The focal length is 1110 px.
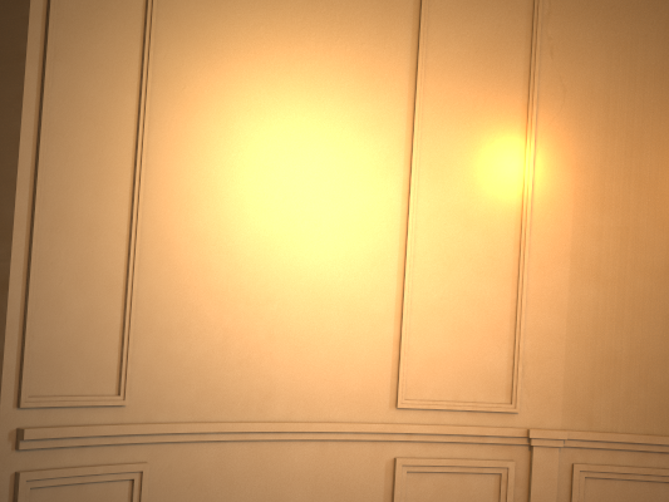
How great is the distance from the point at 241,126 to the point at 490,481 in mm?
2331

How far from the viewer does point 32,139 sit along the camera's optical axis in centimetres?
471

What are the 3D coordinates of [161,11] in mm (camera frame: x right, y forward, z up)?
(-797, 5252, 1105)

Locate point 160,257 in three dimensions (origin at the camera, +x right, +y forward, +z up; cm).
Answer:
(-81, 524, -3)

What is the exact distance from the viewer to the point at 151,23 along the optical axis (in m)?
5.19

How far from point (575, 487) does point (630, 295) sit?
111 cm

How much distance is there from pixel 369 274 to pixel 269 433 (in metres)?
0.99

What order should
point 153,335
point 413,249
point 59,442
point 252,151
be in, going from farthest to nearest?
point 413,249 → point 252,151 → point 153,335 → point 59,442

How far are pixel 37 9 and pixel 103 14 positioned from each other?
357 millimetres

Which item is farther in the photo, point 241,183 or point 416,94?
point 416,94

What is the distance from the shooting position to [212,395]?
17.8ft

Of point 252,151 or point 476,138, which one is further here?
point 476,138

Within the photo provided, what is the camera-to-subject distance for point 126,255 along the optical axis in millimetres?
5105

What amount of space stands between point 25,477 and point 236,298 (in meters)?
1.35

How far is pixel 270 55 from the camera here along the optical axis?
5.64m

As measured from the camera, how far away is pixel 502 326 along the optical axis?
608cm

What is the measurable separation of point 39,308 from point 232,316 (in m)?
1.04

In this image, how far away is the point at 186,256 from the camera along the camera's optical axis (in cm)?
533

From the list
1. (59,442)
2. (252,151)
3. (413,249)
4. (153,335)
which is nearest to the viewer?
(59,442)

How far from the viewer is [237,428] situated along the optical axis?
5.43 metres

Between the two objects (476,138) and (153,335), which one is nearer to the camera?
(153,335)

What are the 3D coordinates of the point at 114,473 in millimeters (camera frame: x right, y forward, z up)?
(-982, 5036, -1000)

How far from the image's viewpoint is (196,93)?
17.7ft
